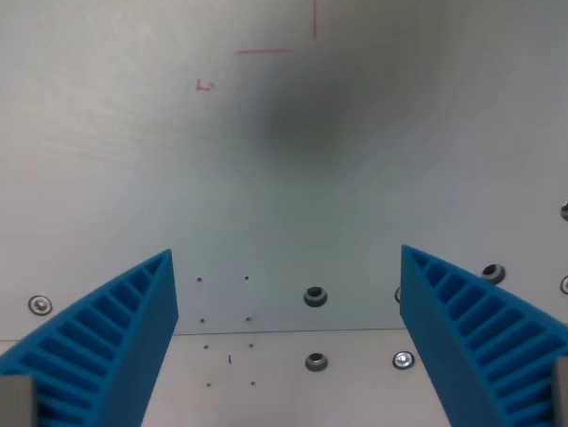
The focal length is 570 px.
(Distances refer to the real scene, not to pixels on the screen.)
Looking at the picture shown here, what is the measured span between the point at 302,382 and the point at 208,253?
13.8 cm

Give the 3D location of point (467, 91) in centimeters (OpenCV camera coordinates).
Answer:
(12.2, -8.1, 38.7)

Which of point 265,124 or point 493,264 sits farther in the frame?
point 493,264

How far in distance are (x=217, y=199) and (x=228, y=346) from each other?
126 millimetres

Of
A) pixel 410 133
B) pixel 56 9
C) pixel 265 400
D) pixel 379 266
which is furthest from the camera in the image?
pixel 265 400

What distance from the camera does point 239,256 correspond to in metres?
0.429

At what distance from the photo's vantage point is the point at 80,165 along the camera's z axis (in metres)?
0.400

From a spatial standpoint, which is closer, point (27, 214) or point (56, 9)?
point (56, 9)

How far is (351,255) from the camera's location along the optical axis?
43.1 cm

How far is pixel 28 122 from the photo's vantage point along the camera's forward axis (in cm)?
38.8

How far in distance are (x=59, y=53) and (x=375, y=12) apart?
203 millimetres

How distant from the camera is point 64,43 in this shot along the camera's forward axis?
1.213 feet

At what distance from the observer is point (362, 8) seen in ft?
1.201

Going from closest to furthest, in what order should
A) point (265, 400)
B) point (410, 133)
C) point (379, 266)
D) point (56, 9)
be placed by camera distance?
point (56, 9) → point (410, 133) → point (379, 266) → point (265, 400)

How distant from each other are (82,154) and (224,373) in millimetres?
205

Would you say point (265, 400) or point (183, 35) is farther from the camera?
point (265, 400)

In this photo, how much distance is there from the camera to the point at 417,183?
1.348ft

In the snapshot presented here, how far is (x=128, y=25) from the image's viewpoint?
0.367 metres

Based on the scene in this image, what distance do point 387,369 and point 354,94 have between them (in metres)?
0.225

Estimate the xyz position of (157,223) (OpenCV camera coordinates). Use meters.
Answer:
(-0.092, 0.008, 0.418)

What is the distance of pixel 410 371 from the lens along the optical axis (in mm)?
467

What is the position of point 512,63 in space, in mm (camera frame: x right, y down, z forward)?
(149, -97, 381)

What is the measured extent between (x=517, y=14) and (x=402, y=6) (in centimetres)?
7.3
